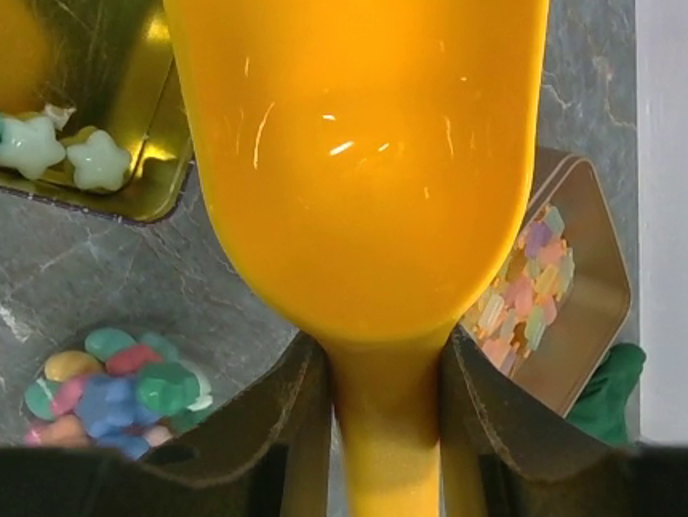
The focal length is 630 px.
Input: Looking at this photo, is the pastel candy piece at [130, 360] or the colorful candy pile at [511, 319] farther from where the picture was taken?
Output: The colorful candy pile
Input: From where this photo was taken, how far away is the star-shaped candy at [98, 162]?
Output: 0.25 m
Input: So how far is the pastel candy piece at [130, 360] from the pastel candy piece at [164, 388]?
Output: 0.03 m
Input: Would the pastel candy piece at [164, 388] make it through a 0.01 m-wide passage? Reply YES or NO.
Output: NO
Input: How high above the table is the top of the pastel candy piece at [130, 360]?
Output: 0.04 m
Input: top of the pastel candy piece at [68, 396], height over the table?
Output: 0.04 m
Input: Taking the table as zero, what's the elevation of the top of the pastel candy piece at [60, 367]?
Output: 0.03 m
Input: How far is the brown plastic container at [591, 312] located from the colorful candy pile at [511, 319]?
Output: 0.09 m
